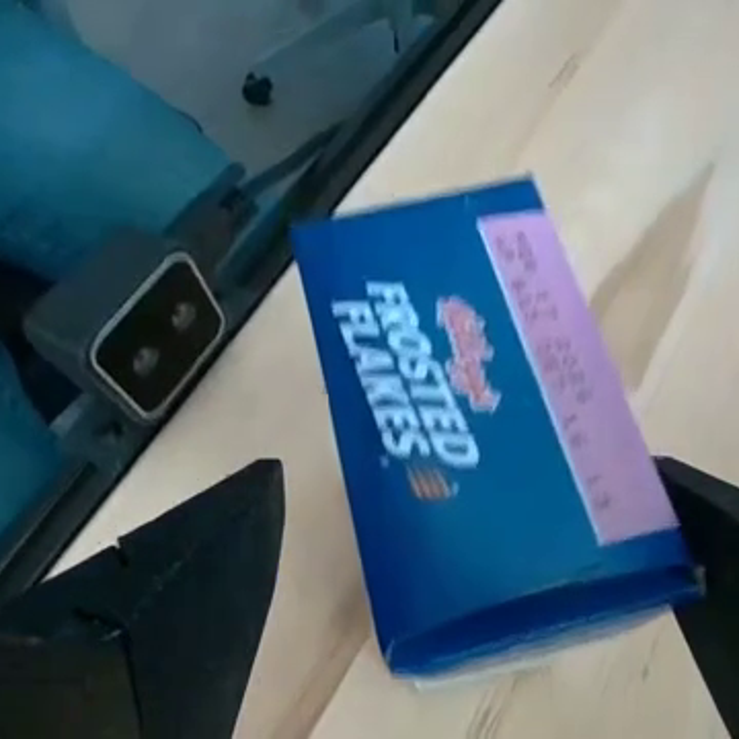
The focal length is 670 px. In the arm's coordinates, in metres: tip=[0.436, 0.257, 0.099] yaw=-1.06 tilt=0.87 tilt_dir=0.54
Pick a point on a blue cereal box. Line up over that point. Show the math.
Blue cereal box: pixel (487, 419)
Going straight down, the gripper lands at: (471, 482)
Error right in the image ≈ 0.001 m
Error up in the image ≈ 0.002 m
Image right, in the arm's axes = (cos(yaw), sin(yaw)) = (cos(-1.06), sin(-1.06)) = (0.489, -0.872)
Image up, in the arm's axes = (-sin(yaw), cos(yaw)) = (0.872, 0.489)
Move = error right × image right + error up × image up = 0.001 × (0.489, -0.872) + 0.002 × (0.872, 0.489) = (0.002, 0.000) m
Goal = tip + move = (0.436, 0.257) + (0.002, 0.000) = (0.438, 0.257) m
Distance to move = √(0.002² + 0.000²) = 0.002 m
Already lined up (within 0.02 m)? 0.002 < 0.02, so yes
